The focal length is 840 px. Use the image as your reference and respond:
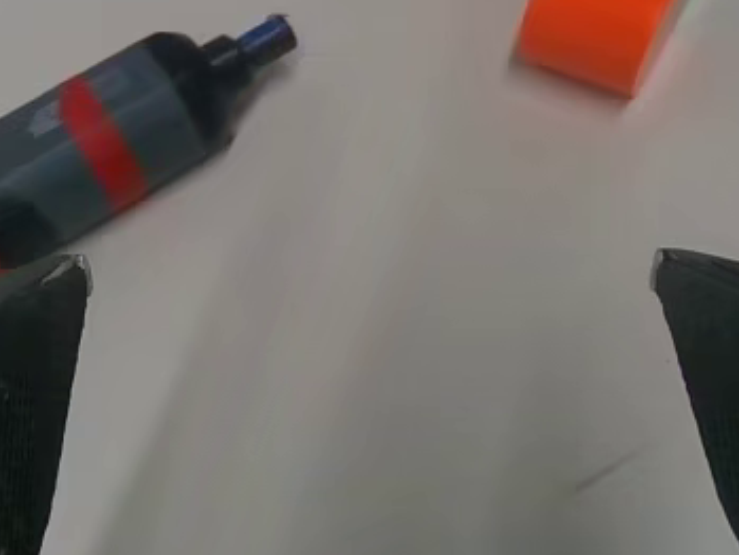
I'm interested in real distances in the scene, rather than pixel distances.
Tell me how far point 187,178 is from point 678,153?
0.124m

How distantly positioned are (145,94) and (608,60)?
11.1 centimetres

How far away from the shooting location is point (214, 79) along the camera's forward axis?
0.202m

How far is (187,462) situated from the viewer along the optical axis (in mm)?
182

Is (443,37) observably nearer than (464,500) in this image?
No

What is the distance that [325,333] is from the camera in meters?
0.194

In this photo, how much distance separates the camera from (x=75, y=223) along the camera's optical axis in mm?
198

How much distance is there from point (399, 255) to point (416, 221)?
10 millimetres

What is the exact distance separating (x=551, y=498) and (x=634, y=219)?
69mm

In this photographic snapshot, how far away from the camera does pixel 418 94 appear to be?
0.225 meters

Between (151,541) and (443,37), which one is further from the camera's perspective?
(443,37)

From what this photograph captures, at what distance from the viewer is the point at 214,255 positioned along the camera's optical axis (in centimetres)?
20.7

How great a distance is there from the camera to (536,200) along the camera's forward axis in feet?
0.678

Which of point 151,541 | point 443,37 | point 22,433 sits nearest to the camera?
point 22,433

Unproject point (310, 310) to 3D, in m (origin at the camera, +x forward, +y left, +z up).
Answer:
(0.197, 0.014, -0.008)

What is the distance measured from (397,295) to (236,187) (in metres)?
0.052

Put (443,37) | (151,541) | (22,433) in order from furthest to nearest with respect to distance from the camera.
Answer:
(443,37)
(151,541)
(22,433)

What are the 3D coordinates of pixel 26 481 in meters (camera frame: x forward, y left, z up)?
(0.081, 0.033, -0.020)

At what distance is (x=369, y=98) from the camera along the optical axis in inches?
8.89

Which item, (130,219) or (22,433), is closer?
(22,433)

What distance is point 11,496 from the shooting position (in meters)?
0.076

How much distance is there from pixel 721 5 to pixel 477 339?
121 millimetres

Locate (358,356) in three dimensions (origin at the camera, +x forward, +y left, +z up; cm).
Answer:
(19.1, 0.3, -1.8)
